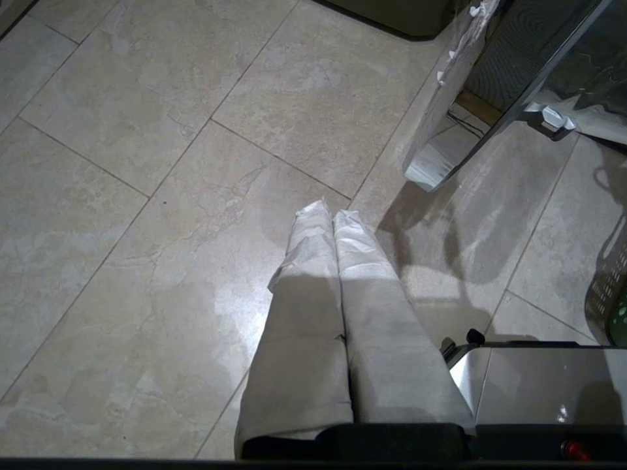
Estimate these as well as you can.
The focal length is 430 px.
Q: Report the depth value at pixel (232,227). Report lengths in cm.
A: Its depth is about 80.0 centimetres.
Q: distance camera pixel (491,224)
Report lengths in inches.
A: I'd estimate 33.1 inches.
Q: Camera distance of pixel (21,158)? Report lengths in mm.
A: Roughly 800 millimetres.
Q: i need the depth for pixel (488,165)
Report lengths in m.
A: It's roughly 0.872 metres from the lens.
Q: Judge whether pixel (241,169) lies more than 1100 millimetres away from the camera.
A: no
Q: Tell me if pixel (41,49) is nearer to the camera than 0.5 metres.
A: no
